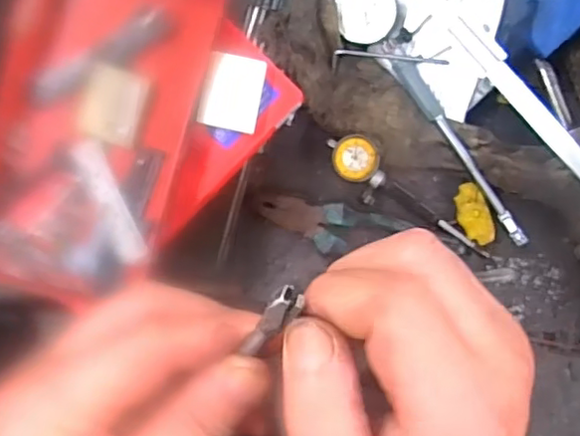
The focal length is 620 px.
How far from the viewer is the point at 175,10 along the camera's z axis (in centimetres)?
44.6

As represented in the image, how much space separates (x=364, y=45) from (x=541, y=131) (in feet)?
0.554

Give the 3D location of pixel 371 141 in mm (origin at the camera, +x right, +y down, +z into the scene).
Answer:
(72, -67, 545)

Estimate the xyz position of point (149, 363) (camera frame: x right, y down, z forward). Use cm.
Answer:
(-4.3, 4.5, 19.4)

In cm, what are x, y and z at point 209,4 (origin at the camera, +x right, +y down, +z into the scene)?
(-5.5, -14.7, 43.9)

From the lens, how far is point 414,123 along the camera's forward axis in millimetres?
550

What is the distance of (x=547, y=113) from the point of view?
0.505 metres

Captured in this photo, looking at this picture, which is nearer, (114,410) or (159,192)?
(114,410)

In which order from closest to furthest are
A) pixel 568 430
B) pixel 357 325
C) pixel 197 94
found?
pixel 357 325, pixel 197 94, pixel 568 430

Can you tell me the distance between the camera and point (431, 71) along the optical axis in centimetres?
54.4

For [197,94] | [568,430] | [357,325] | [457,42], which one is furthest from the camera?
[568,430]

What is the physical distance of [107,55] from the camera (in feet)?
1.491

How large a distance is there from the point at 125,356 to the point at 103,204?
274 millimetres

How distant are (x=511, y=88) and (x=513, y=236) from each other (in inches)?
5.08

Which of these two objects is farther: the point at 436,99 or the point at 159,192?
the point at 436,99

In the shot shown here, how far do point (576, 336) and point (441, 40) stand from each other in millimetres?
301

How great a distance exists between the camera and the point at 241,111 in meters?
0.464

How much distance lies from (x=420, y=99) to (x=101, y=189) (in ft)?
0.916

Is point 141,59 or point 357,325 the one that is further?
point 141,59

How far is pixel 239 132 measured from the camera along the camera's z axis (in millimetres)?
469

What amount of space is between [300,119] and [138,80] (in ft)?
0.500

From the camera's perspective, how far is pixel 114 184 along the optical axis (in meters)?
0.452

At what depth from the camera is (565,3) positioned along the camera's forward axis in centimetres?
49.0
